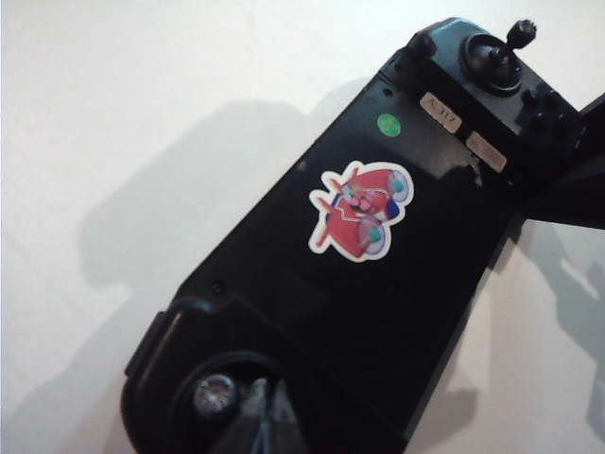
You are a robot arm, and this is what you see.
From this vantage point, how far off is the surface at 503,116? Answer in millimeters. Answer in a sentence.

The camera sees the surface at 503,116 at a depth of 171 millimetres.

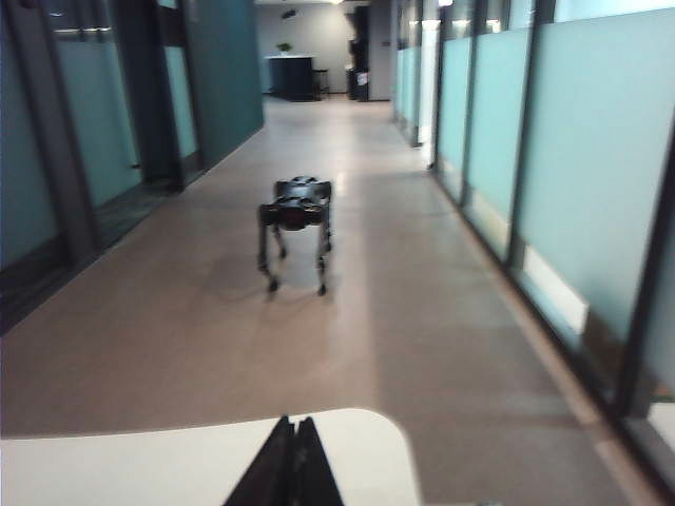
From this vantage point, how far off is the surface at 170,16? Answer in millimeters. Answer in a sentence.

The camera sees the surface at 170,16 at a depth of 3697 millimetres.

